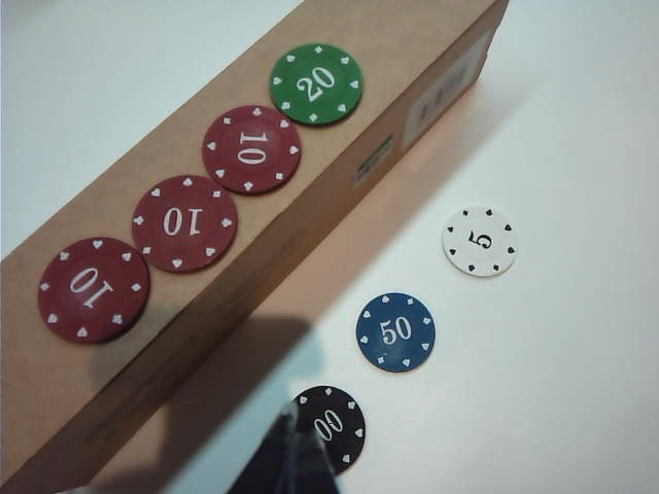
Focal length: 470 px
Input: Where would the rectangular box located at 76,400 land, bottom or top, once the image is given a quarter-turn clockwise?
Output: top
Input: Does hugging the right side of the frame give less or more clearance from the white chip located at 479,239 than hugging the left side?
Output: less
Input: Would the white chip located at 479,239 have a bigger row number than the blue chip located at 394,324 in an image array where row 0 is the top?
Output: no
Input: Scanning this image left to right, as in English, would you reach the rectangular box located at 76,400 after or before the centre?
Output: before
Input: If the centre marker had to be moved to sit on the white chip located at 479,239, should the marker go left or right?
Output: right
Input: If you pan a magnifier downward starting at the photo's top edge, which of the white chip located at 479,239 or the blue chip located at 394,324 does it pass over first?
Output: the white chip
